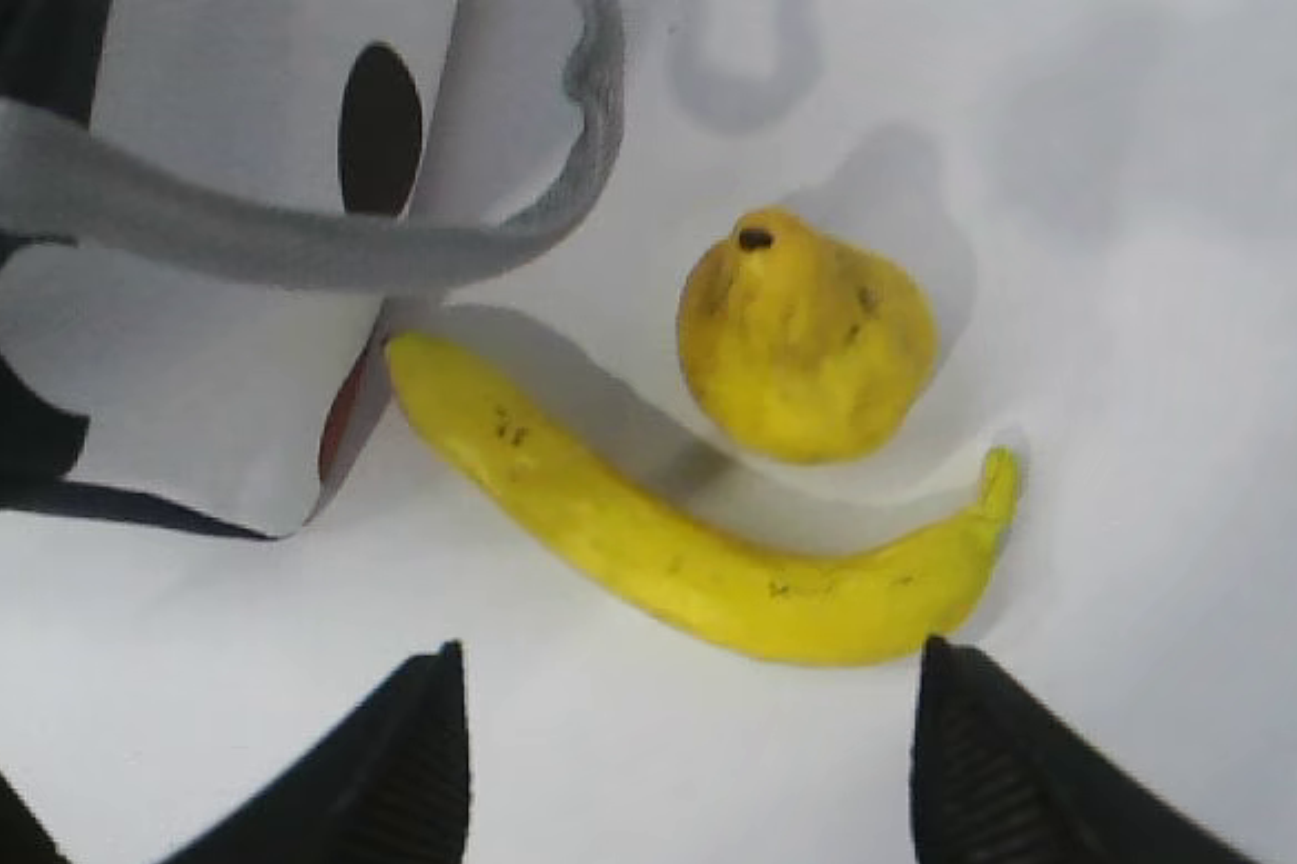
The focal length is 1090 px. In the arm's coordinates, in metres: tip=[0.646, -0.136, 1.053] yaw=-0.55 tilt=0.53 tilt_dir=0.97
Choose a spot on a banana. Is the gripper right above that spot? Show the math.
Banana: at (862, 609)
Where the gripper would land: (652, 644)
Error right in the picture ≈ 0.061 m
Error up in the picture ≈ 0.012 m
Picture right, in the arm's axes = (cos(yaw), sin(yaw)) = (cos(-0.55), sin(-0.55)) = (0.853, -0.523)
Picture up, in the arm's axes = (-sin(yaw), cos(yaw)) = (0.523, 0.853)
Move = error right · picture right + error up · picture up = 0.061 · (0.853, -0.523) + 0.012 · (0.523, 0.853) = (0.058, -0.022) m
New position = tip + move = (0.646, -0.136) + (0.058, -0.022) = (0.704, -0.158) m
Distance to move = √(0.058² + (-0.022)²) = 0.062 m
Lined up (within 0.02 m)? 0.062 ≥ 0.02, so no
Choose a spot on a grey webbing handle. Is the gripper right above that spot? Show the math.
Grey webbing handle: at (58, 183)
Where the gripper would land: (652, 644)
Error right in the picture ≈ -0.093 m
Error up in the picture ≈ 0.077 m
Picture right, in the arm's axes = (cos(yaw), sin(yaw)) = (cos(-0.55), sin(-0.55)) = (0.853, -0.523)
Picture up, in the arm's axes = (-sin(yaw), cos(yaw)) = (0.523, 0.853)
Move = error right · picture right + error up · picture up = -0.093 · (0.853, -0.523) + 0.077 · (0.523, 0.853) = (-0.039, 0.114) m
New position = tip + move = (0.646, -0.136) + (-0.039, 0.114) = (0.607, -0.022) m
Distance to move = √((-0.039)² + 0.114²) = 0.120 m
Lined up (within 0.02 m)? 0.120 ≥ 0.02, so no
